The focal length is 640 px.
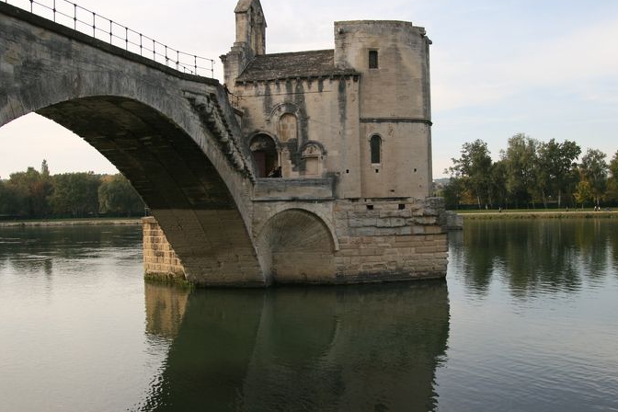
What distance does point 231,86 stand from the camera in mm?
27806

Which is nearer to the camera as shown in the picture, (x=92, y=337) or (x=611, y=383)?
(x=611, y=383)

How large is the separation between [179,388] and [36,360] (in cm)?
485

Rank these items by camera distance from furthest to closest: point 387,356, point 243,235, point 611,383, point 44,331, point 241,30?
point 241,30 → point 243,235 → point 44,331 → point 387,356 → point 611,383

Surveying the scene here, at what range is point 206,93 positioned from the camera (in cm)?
1988

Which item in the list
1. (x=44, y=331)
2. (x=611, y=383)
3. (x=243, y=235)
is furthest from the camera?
(x=243, y=235)

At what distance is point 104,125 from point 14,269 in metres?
21.9

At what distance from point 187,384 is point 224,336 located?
503 cm

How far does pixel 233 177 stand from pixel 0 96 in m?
11.9

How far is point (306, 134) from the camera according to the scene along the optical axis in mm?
27096

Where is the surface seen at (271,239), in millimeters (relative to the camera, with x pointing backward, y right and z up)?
(-26010, -1518, -1366)

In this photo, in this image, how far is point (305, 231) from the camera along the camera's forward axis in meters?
25.7

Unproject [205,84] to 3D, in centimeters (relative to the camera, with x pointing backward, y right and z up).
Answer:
(-1995, -323, 381)

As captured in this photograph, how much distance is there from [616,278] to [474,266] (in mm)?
7350

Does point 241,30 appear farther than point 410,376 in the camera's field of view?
Yes

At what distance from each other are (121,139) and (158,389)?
8457mm

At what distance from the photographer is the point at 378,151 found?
27479mm

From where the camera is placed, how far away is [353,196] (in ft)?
88.3

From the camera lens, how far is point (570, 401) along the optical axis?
12896 millimetres

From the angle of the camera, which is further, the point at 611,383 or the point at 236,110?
the point at 236,110

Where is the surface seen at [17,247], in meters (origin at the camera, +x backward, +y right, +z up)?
(-52.65, -24.11, -3.45)

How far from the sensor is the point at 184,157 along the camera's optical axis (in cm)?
2102

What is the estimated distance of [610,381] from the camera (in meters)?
14.1
